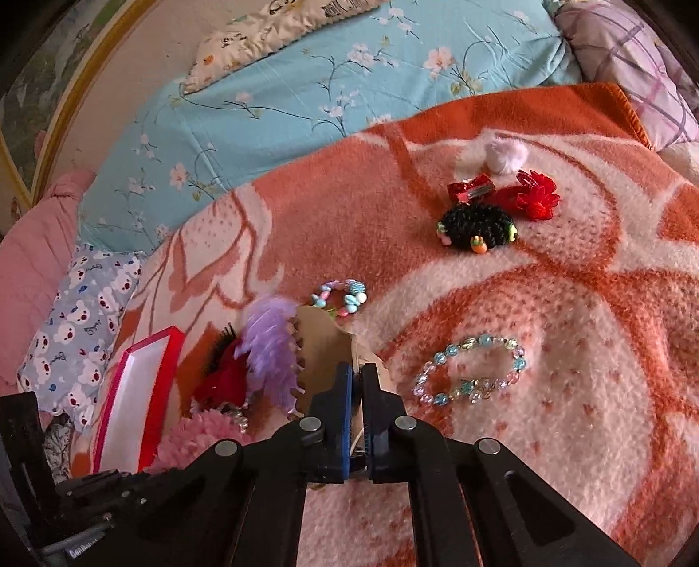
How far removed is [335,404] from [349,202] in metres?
0.317

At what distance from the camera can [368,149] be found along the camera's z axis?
421 mm

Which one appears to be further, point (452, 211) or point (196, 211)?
point (196, 211)

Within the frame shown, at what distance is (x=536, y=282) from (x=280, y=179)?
435 millimetres

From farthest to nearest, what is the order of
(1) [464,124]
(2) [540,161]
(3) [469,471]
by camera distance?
1. (1) [464,124]
2. (2) [540,161]
3. (3) [469,471]

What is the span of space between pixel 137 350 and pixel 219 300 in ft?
0.769

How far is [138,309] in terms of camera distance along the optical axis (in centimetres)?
55.8

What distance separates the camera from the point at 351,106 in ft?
1.410

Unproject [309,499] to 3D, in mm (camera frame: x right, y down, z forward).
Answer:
(-28, 144, 139)

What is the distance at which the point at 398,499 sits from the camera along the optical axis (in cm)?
11.6

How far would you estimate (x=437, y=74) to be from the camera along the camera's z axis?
375mm

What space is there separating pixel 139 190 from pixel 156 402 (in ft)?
1.721

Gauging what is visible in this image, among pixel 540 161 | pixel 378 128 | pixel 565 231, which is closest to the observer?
pixel 565 231

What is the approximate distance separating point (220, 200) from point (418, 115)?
417 millimetres

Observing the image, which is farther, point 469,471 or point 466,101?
point 466,101

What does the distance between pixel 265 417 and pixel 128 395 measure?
0.376 m

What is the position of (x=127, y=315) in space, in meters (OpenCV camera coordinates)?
(-0.624, 0.079, 0.580)

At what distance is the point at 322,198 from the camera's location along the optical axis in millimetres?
418

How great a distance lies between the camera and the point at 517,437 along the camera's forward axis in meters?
0.111

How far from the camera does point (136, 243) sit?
24.69 inches

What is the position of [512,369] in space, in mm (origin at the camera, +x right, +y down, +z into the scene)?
(102, 52, 143)

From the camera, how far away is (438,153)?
338mm

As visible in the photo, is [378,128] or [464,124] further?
[378,128]
